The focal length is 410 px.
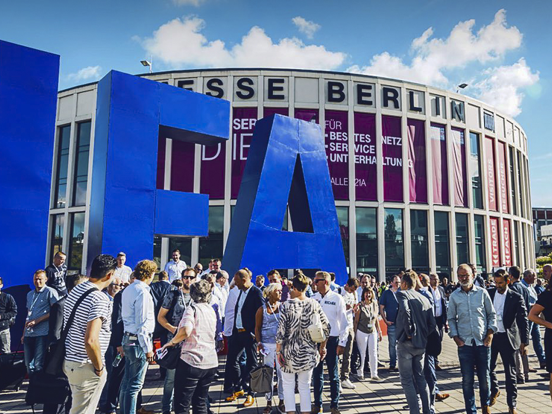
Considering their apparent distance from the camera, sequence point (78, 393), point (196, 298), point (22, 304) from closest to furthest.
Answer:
point (78, 393), point (196, 298), point (22, 304)

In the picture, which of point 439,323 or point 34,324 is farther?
point 439,323

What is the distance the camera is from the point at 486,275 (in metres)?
26.1

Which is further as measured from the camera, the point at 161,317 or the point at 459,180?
the point at 459,180

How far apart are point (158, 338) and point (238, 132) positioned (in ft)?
62.4

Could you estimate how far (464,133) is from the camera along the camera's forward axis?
27.6m

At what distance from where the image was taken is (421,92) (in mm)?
26337

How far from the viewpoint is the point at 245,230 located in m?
8.75

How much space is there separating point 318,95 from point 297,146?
15.4 m

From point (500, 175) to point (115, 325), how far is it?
30.1m

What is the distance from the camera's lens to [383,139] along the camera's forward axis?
25.1 metres

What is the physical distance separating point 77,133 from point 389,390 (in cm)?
2442

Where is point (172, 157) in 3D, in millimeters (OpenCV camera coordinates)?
(-5927, -2826, 23317)

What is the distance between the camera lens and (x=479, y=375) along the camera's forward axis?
193 inches

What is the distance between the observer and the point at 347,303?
23.5 feet

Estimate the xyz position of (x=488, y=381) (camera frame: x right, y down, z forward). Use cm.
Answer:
(266, 219, 521)

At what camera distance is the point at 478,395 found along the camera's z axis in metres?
5.97

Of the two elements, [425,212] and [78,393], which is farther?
[425,212]

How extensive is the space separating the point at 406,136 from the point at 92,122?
62.6 ft

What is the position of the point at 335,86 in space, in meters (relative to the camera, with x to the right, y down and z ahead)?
(3.61, -7.29, 24.93)

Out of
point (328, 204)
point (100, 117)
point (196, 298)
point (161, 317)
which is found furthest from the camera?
point (328, 204)

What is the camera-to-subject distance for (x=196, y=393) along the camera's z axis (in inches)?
153

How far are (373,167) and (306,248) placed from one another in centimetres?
1641
